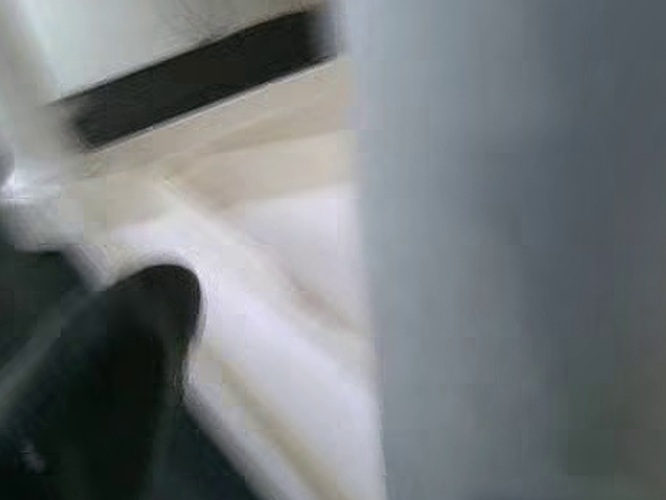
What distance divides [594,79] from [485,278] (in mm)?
21

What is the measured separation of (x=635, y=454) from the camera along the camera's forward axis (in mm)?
65

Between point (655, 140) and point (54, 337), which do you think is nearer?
point (655, 140)

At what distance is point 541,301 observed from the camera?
5.8 cm

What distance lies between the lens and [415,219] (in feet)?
0.202

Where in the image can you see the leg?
(554, 208)

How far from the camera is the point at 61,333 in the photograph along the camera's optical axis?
7.5 cm

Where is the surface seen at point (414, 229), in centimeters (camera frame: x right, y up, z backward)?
(0.9, 0.2, -6.2)

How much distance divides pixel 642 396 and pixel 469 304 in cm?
2.1

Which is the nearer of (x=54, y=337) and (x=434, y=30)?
(x=434, y=30)

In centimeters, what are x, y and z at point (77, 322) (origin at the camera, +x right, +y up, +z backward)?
(-3.3, -0.9, -7.6)

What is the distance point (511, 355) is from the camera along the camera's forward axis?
2.37 inches

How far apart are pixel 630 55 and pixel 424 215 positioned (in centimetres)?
2.4

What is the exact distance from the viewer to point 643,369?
60mm

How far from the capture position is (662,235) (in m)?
0.056

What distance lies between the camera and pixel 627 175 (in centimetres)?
5.4
